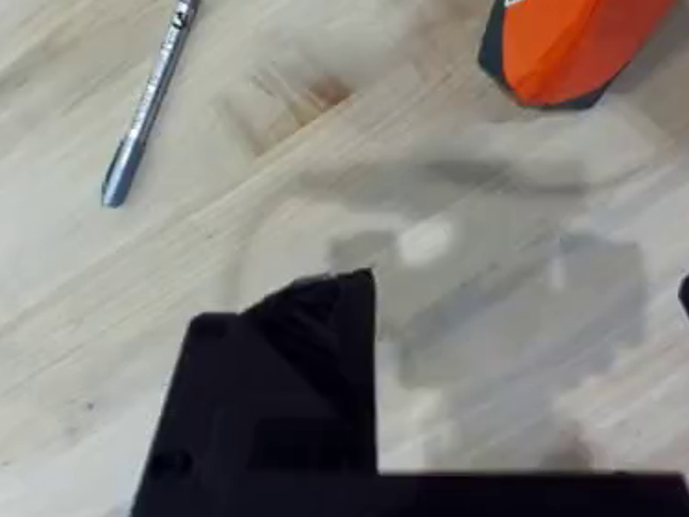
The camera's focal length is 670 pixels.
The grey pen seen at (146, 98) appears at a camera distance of 42.8 centimeters.
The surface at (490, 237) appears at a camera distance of 41.6 centimeters.
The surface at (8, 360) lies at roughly 44.8 centimeters from the camera.
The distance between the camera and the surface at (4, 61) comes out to 43.9 centimeters.
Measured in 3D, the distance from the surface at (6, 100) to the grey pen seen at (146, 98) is 9.3 centimeters.
